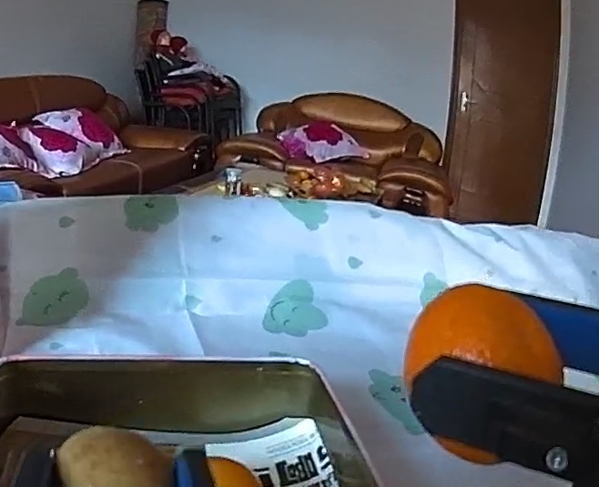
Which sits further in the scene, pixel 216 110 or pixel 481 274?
pixel 216 110

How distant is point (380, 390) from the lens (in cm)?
33.4

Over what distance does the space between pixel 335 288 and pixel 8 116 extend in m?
2.728

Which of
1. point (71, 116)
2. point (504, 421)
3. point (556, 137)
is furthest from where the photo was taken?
point (556, 137)

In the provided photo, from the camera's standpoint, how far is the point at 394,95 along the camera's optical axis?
430.1cm

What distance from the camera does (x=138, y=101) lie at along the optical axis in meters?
4.377

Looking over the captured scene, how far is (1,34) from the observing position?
112.93 inches

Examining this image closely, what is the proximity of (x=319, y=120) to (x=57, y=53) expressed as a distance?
188.7cm

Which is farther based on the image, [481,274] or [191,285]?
[481,274]

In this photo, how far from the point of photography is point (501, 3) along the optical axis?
3986mm

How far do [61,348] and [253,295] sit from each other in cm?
15.5

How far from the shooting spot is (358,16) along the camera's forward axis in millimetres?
4194

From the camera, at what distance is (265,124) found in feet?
13.474

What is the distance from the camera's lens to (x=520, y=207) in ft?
14.224

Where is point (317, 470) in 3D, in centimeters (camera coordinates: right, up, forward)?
(1.2, -10.0, 23.7)

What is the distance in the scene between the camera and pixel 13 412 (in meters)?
0.224

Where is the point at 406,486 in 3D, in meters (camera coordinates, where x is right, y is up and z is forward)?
(0.059, -0.113, 0.252)

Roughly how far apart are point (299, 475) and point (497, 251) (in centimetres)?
36.8

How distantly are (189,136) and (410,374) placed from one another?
367.7cm

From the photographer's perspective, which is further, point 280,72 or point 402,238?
point 280,72

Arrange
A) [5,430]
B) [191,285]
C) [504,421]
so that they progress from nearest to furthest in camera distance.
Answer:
[504,421]
[5,430]
[191,285]

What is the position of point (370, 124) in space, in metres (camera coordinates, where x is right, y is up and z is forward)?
(0.548, 0.852, 3.964)

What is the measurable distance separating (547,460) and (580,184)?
422.4cm
